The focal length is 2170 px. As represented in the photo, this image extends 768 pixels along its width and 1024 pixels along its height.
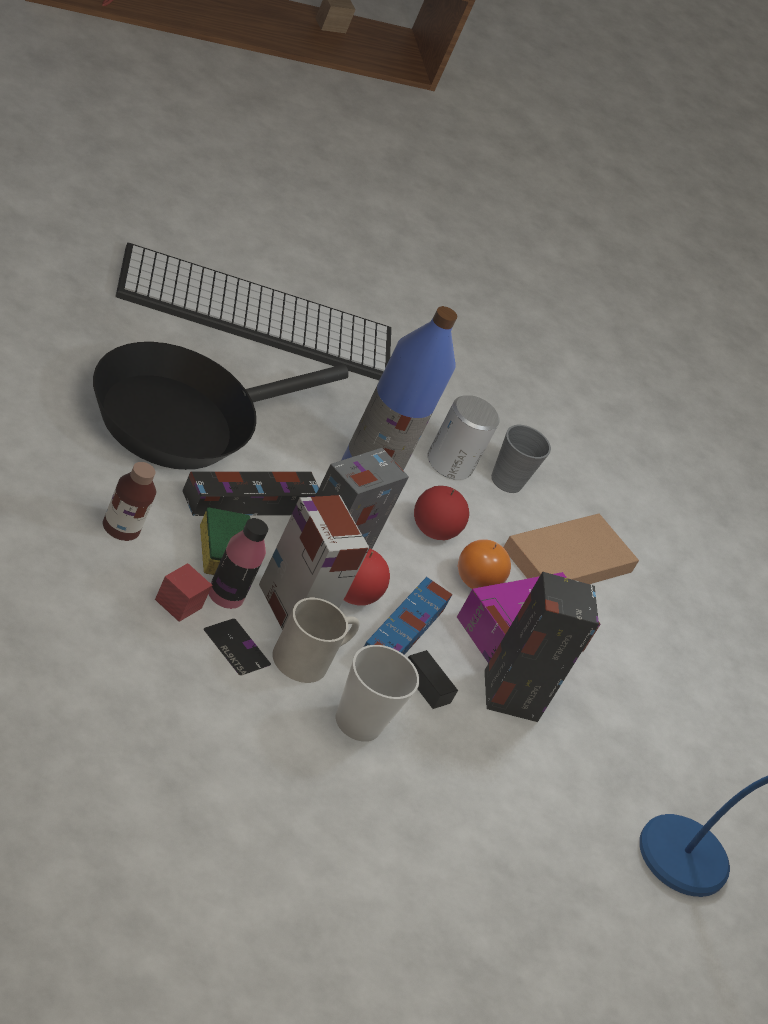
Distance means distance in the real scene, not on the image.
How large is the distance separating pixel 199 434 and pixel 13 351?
11.31 inches

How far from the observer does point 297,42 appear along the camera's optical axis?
396.1cm

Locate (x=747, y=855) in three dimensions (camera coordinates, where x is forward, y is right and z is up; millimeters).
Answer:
(2885, 482, -456)

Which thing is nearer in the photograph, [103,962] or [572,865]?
[103,962]

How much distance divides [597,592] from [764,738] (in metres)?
0.32

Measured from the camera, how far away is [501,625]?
294.3cm

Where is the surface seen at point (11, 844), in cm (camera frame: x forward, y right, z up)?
(246.3, -42.2, -37.7)

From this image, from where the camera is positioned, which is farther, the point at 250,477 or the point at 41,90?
the point at 41,90

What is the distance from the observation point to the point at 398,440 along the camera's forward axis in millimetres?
3067

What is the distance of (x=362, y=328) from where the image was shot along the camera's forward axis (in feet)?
11.12

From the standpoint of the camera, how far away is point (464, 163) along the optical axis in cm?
389.2

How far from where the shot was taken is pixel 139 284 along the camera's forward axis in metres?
3.26

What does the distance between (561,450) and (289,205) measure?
24.91 inches

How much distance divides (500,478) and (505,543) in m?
0.13

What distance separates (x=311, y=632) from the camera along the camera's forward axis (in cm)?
285.4

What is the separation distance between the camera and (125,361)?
3.11m
